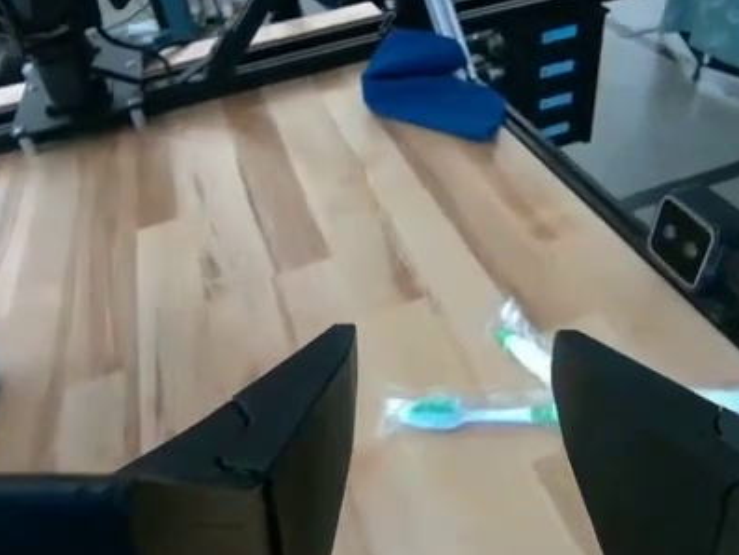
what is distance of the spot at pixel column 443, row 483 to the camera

About 28.6 cm

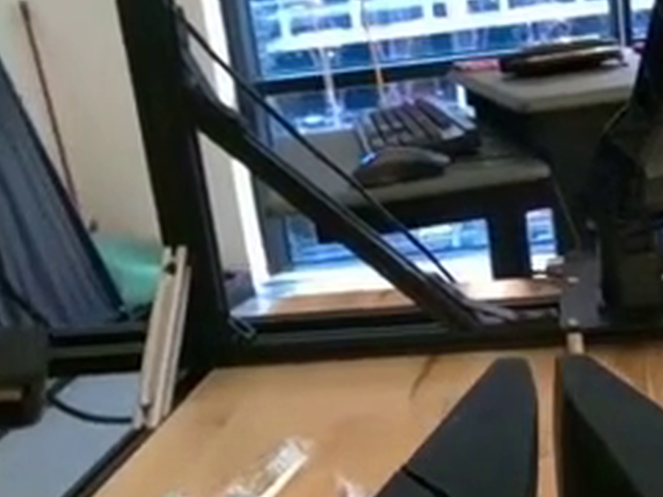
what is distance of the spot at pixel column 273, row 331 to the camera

About 79.9 cm

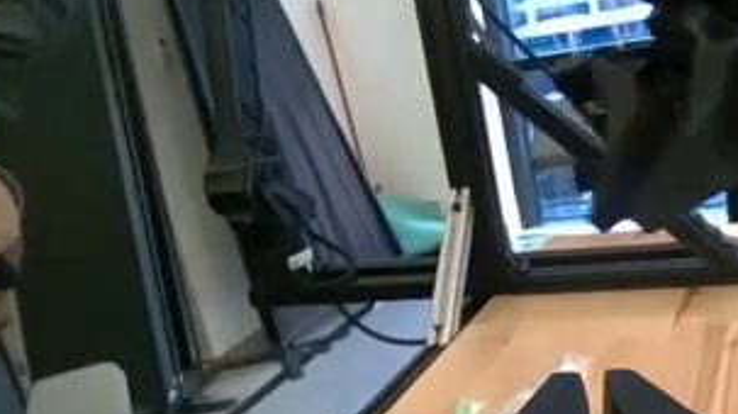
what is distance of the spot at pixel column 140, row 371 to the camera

About 285.9 cm

